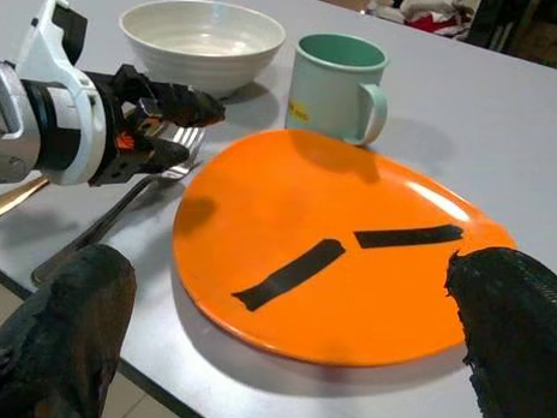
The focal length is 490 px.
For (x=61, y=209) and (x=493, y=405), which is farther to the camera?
(x=61, y=209)

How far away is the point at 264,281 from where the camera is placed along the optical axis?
0.305 meters

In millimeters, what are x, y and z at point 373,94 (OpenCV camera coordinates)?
(77, -92, 401)

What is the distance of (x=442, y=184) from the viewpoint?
0.422 m

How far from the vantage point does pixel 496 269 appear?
0.086 metres

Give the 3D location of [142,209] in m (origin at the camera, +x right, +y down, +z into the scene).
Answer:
(-0.098, 0.001, 0.346)

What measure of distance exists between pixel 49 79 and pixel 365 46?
28.3 cm

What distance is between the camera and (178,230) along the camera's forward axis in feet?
1.037

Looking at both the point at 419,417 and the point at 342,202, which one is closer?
the point at 419,417

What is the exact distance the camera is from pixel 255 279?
305 millimetres

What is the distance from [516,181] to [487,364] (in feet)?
1.313

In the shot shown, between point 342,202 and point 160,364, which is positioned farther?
point 342,202

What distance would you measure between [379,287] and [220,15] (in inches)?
14.72

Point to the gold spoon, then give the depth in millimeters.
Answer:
(3, 199), 335 millimeters

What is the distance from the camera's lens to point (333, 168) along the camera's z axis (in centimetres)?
40.4

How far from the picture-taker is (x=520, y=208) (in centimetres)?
41.0

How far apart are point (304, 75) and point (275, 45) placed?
0.213 feet

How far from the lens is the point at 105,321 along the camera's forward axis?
3.22 inches
